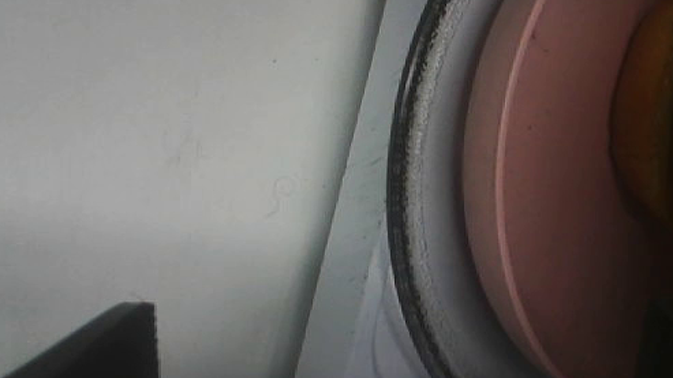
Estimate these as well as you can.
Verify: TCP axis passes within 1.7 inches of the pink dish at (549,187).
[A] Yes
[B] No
B

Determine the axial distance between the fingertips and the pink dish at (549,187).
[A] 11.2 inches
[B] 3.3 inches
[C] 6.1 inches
C

